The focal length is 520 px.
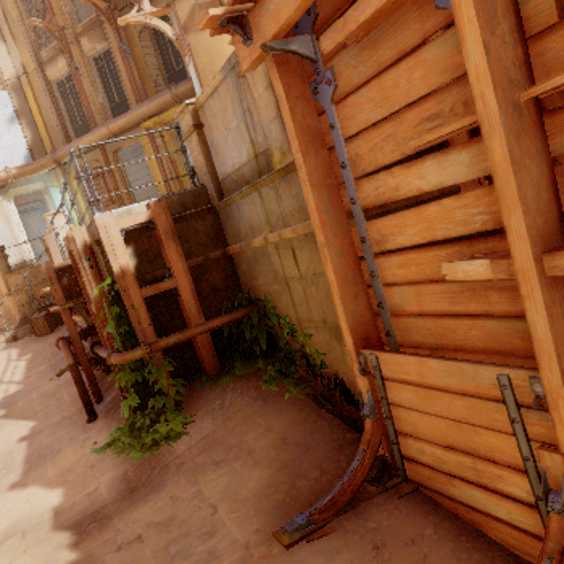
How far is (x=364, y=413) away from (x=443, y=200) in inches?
83.8

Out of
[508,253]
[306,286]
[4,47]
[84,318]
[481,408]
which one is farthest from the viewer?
[4,47]

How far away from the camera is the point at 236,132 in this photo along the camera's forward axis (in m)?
6.91

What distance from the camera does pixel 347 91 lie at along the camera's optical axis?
14.6ft

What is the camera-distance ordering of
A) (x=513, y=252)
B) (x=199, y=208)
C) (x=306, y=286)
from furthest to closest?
(x=199, y=208) > (x=306, y=286) > (x=513, y=252)

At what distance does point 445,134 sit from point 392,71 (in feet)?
2.36

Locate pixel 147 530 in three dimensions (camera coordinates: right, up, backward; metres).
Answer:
(-1.45, -2.69, -5.19)

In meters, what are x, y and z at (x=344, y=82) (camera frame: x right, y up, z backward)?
(0.48, 1.59, -4.46)

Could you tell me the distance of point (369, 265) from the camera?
4848 mm

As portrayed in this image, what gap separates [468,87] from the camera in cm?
350

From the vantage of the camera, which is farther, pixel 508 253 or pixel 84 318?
pixel 84 318

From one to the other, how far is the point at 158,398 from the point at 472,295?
15.3 feet

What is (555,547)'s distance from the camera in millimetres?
3309

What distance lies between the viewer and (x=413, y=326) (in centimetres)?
462

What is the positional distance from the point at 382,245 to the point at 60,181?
68.9 feet

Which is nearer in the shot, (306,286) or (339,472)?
(339,472)

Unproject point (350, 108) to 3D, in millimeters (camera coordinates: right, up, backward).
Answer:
(535, 1396, -4485)

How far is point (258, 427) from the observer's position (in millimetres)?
6284

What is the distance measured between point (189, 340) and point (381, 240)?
3951mm

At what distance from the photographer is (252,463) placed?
573cm

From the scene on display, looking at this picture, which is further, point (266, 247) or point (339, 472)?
point (266, 247)

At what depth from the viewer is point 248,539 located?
15.2 ft

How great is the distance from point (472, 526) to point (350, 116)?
3.54 metres
